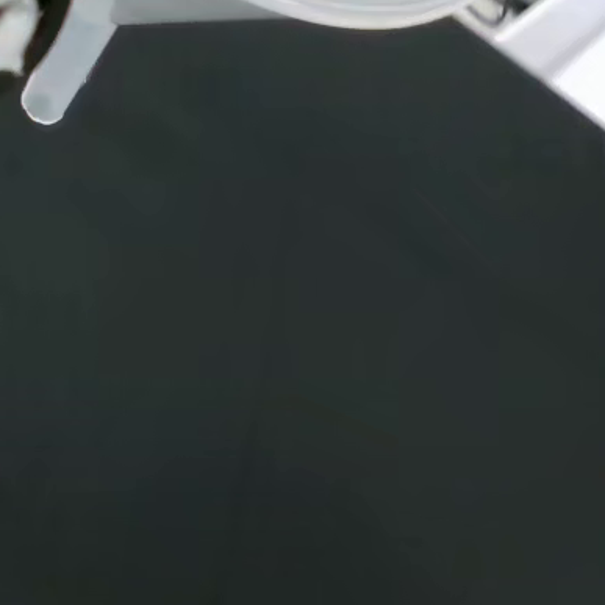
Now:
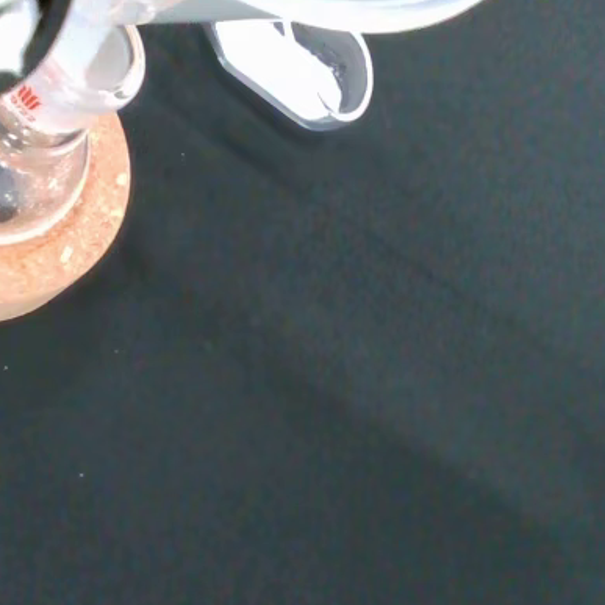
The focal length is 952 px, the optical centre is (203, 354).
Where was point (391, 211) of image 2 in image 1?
[10, 529]
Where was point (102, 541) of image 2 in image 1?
out of view
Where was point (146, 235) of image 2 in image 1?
out of view
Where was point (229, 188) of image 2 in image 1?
out of view
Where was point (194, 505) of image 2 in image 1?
out of view
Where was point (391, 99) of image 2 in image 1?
[6, 444]
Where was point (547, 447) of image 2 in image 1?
out of view
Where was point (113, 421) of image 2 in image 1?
out of view
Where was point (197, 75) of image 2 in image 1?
out of view
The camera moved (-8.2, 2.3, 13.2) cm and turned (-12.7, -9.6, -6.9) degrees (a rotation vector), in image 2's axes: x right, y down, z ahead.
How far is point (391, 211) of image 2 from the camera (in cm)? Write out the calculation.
In image 1: (10, 529)
Lens distortion: small
Without the rotation = (10, 529) rotated by (12.7, 9.6, 6.9) degrees = (167, 301)
Shift in x = 167 - 391 = -224 px
Pixels from centre = 167 - 203 = -36 px
Depth = (focal length × move right - pixels from centre × move ahead) / shift = (952 × (-8.2) - (-36) × 13.2) / (-224) = (-7806.4 - (-475.2)) / (-224) = -7331.2 / (-224) = 32.7 cm
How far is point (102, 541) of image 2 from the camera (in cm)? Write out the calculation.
In image 1: out of view, so can't triangulate
Depth by eye ≈ 26.6 cm
